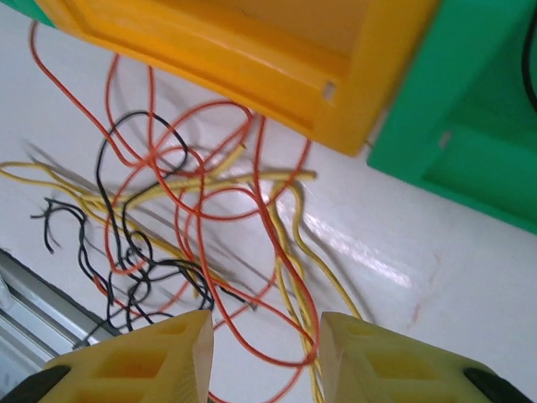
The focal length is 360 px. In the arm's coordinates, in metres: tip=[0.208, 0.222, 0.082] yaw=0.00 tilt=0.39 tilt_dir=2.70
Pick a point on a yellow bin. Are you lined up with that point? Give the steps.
Yellow bin: pixel (313, 52)
Where the gripper would land: (321, 232)
Error right in the picture ≈ 0.003 m
Error up in the picture ≈ 0.069 m
Picture right, in the arm's axes = (cos(yaw), sin(yaw)) = (cos(0.00), sin(0.00)) = (1.000, 0.000)
Picture up, in the arm's axes = (-sin(yaw), cos(yaw)) = (0.000, 1.000)
Move = error right × picture right + error up × picture up = 0.003 × (1.000, 0.000) + 0.069 × (0.000, 1.000) = (0.003, 0.069) m
Target = tip + move = (0.208, 0.222) + (0.003, 0.069) = (0.211, 0.291) m
Length of the move = √(0.003² + 0.069²) = 0.069 m
Lined up (within 0.02 m)? 0.069 ≥ 0.02, so no
